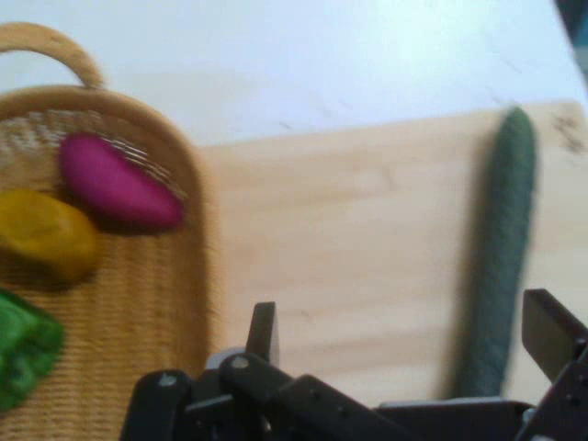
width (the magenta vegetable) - 0.04 m
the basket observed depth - 0.41 m
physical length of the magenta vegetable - 0.10 m
